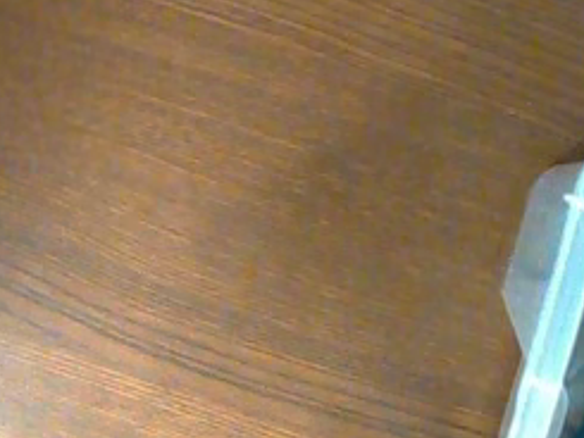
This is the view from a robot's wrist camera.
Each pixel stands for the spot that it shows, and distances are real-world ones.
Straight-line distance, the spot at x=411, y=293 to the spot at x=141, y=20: 184 mm.
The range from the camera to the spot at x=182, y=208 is 378 mm.
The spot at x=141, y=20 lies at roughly 369 mm from the camera.
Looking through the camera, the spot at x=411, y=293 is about 374 mm away.
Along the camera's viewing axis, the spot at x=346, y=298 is 377 mm out.
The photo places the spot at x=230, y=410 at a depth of 388 mm.
